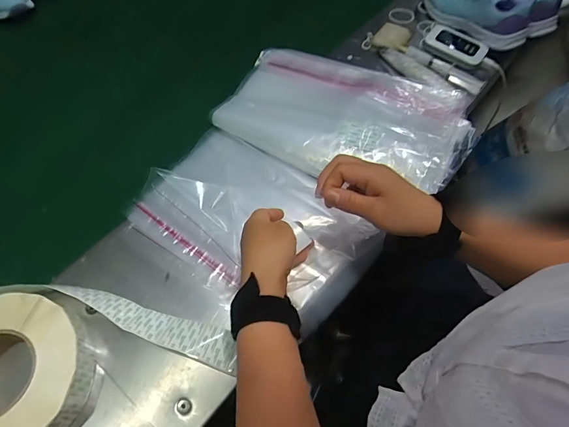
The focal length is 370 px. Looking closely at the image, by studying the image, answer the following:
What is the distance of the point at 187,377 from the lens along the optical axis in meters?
0.38

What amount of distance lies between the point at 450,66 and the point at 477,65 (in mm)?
53

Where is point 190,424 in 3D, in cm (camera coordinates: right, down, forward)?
(-9.0, 20.2, 35.9)

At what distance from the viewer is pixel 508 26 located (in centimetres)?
59.8

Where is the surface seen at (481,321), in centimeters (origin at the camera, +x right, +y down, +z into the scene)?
(15.9, 8.7, 30.2)

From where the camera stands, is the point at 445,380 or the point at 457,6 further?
the point at 457,6

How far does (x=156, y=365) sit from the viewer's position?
1.268 feet

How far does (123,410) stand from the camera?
1.205 feet

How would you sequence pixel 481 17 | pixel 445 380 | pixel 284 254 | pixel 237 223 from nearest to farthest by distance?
pixel 445 380 → pixel 284 254 → pixel 237 223 → pixel 481 17

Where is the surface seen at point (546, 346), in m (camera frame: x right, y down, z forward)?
(0.160, 0.081, 0.229)

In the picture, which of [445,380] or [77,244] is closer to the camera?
[445,380]

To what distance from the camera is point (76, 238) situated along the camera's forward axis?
75.7 centimetres

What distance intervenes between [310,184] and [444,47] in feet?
1.20

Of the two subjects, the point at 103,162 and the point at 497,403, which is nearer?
the point at 497,403

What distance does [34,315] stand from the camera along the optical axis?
375mm

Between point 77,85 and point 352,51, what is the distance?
0.47 meters

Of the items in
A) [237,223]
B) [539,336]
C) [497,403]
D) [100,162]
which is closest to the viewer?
[497,403]

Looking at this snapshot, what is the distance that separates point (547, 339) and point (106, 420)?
1.249 ft

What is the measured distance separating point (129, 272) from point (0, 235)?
1.519 ft

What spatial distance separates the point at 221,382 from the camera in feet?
1.23

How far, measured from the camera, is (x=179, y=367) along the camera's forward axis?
384mm

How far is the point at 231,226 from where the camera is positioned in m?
0.45

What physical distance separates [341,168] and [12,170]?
64.9 cm
